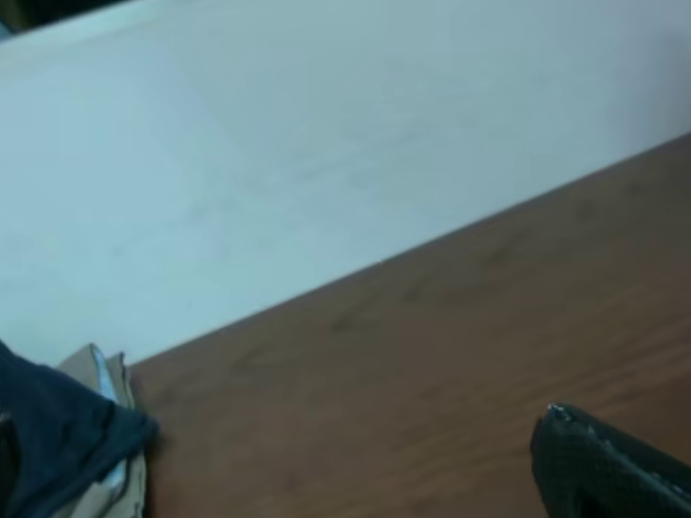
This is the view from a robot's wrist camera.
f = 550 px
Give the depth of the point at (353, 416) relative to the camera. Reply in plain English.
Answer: The camera is 462mm from the point at (353, 416).
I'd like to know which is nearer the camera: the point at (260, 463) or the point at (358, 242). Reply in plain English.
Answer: The nearer one is the point at (260, 463).
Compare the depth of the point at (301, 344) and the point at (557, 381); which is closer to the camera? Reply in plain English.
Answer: The point at (557, 381) is closest.
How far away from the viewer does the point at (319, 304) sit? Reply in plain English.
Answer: Looks like 645mm.
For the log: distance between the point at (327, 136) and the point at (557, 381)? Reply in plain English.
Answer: Roughly 351mm.
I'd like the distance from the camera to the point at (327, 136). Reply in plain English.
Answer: Approximately 630mm.
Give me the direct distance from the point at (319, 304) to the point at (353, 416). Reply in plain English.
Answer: About 203mm, straight-line.
